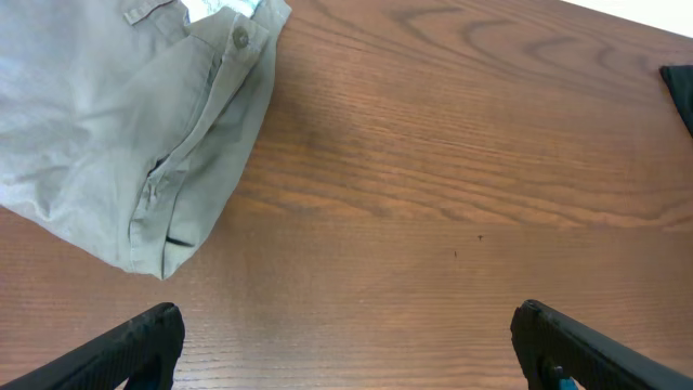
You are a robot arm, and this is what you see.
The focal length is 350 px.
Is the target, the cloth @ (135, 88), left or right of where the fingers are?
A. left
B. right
A.
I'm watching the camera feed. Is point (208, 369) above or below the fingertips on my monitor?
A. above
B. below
B.
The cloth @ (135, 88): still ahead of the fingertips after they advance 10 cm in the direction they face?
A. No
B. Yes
B.
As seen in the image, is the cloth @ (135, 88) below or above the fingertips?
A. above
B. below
A.
